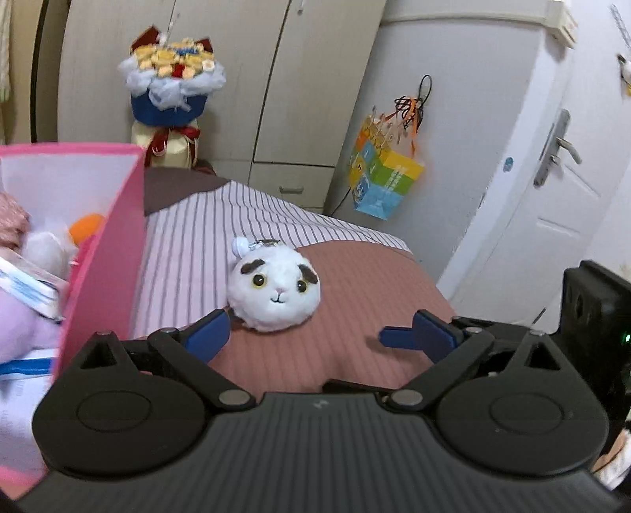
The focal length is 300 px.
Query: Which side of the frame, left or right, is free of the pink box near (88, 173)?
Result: right
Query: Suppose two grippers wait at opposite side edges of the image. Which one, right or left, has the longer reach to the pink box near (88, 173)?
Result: right
